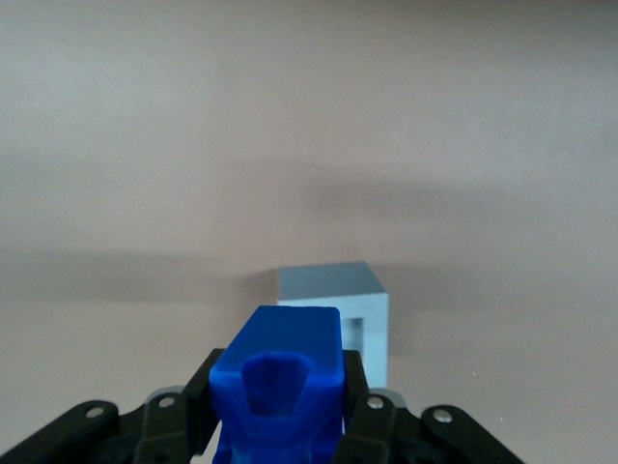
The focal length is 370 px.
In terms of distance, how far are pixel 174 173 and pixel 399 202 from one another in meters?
0.217

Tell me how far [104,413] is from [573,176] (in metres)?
0.451

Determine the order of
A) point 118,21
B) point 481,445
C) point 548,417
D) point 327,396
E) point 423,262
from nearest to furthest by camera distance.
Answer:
point 481,445 → point 327,396 → point 118,21 → point 423,262 → point 548,417

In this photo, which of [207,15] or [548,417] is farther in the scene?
[548,417]

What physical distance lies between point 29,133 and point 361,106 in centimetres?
29.2

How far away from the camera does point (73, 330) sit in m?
0.363

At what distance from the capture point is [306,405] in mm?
121

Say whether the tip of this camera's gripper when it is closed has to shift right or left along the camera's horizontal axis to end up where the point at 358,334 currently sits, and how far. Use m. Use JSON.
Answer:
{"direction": "right", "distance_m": 0.048}

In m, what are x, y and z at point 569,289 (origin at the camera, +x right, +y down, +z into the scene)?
(0.291, 0.065, 0.420)

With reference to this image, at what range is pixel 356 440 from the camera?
83 mm

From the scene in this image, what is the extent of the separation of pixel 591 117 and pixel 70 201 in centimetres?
51.2

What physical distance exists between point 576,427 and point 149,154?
1.952ft

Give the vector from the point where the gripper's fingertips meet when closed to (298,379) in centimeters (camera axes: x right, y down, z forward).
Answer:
(0.4, 0.1, -1.8)

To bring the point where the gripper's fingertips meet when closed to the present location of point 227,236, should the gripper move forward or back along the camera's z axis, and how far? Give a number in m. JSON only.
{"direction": "forward", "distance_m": 0.205}

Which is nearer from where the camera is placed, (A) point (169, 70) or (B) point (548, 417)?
(A) point (169, 70)

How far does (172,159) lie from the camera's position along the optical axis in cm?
33.7

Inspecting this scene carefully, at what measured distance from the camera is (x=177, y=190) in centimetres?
34.4

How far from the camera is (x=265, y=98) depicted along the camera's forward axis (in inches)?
13.15

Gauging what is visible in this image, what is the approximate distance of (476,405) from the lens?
44.3 centimetres

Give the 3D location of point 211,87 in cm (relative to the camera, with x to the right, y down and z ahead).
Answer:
(-8.9, -12.8, 32.6)

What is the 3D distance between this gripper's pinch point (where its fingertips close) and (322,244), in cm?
22.3

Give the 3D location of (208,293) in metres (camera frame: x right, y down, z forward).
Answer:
(-0.105, 0.061, 0.371)

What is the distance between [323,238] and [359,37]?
188 mm

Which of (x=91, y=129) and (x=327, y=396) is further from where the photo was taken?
(x=91, y=129)

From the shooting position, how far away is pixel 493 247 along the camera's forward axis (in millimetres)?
397

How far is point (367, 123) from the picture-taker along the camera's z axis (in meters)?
0.350

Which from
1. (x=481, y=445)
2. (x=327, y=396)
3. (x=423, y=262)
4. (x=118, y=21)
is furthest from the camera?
(x=423, y=262)
